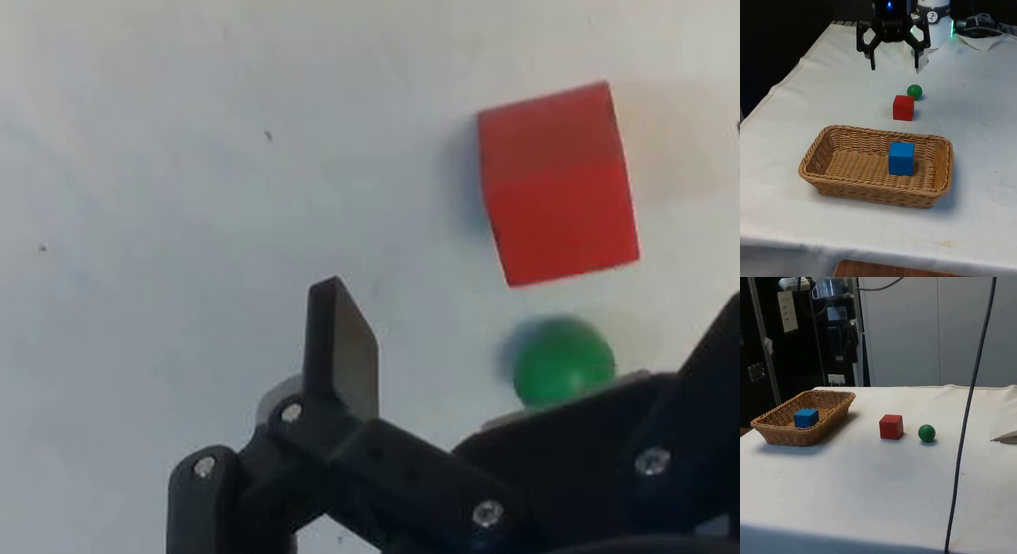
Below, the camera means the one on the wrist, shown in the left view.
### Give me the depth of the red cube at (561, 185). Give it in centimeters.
About 40 centimeters from the camera.

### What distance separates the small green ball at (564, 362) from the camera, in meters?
0.49 meters.

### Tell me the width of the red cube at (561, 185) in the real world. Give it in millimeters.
About 49 millimeters across.

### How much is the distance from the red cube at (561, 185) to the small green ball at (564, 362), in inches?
The distance is about 4 inches.

